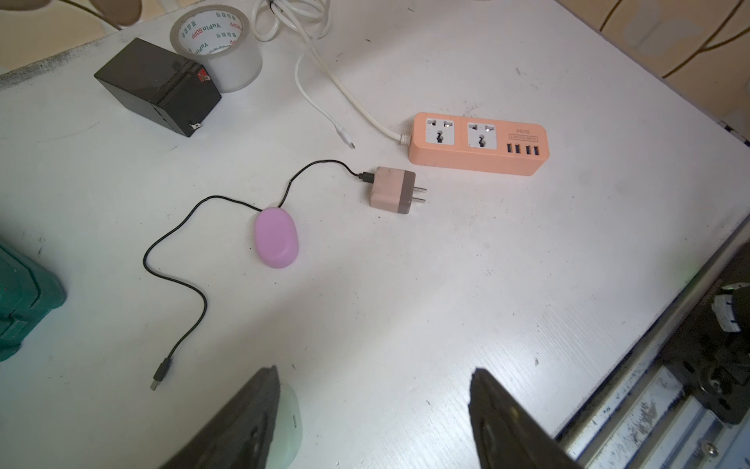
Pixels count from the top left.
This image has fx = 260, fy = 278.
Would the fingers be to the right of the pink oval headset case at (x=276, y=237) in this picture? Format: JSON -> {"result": true}
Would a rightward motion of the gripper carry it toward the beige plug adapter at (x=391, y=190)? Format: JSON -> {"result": true}
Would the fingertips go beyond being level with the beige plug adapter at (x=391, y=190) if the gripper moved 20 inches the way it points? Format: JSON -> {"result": true}
